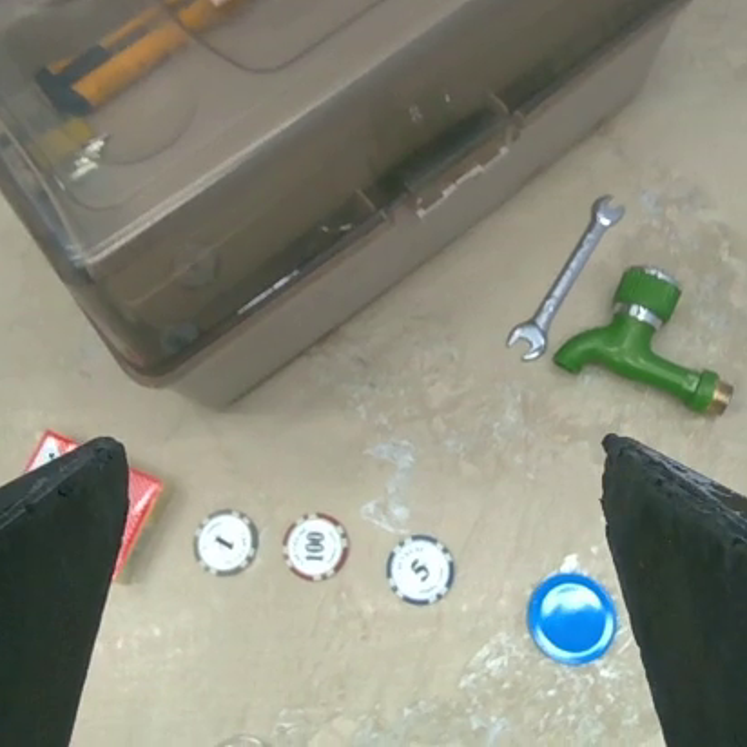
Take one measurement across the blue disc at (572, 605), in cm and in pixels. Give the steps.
True span ≈ 5.1 cm
Edge pixels: (572, 572), (572, 666)
Span in the image = 666 - 572 = 94 px
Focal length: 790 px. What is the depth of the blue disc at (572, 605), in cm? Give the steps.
Depth = focal length * true span / span in the image = 790 * 5.1 / 94 = 42.9 cm
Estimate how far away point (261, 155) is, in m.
0.36
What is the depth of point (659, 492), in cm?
11.8
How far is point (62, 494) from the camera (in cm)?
11.3
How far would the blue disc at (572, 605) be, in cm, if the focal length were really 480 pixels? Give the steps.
Depth = focal length * true span / span in the image = 480 * 5.1 / 94 = 26.0 cm
